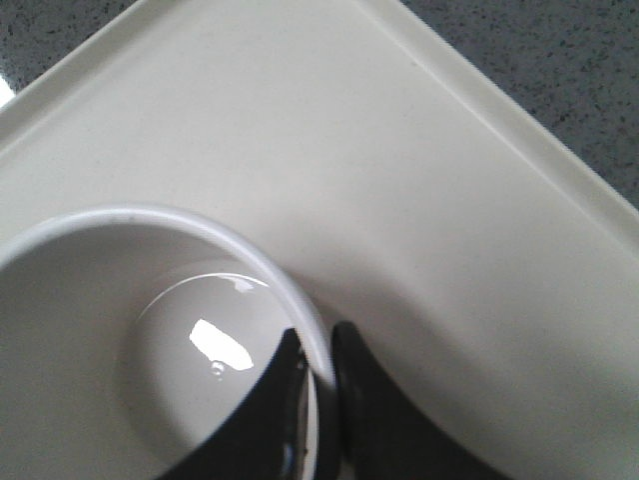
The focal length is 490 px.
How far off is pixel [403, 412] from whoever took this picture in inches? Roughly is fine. 3 inches
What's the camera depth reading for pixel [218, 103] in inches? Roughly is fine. 9 inches
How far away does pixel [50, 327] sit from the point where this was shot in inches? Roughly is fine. 5 inches
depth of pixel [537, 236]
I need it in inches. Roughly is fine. 8 inches
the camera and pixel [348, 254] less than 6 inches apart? no
